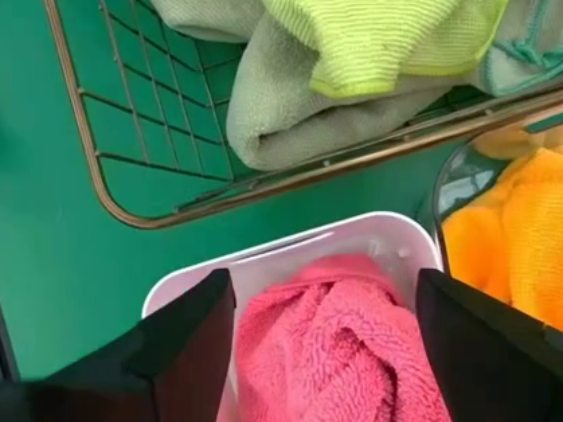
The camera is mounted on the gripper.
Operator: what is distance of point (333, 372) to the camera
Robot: Approx. 7.5 inches.
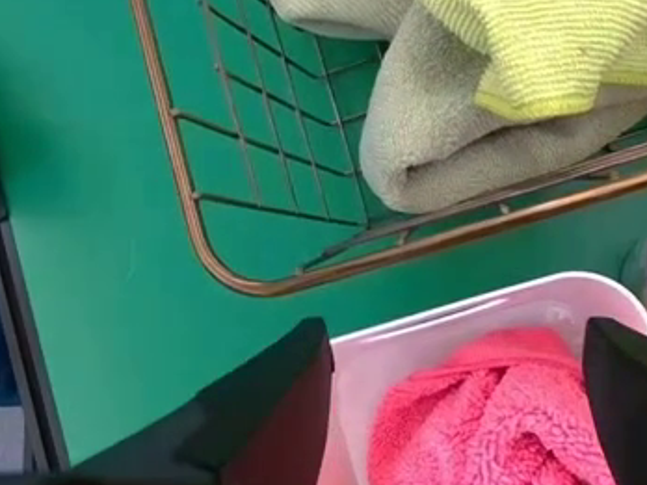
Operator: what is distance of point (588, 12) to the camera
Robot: Approx. 6.2 inches.
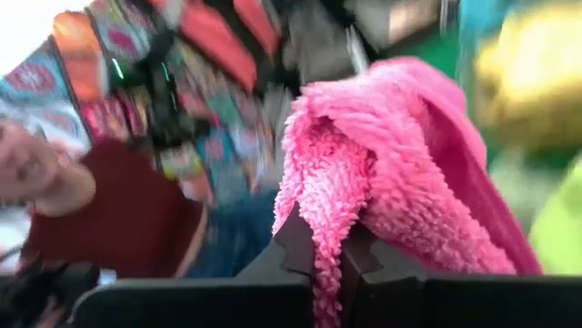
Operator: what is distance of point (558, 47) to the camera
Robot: Approx. 11.5 inches.
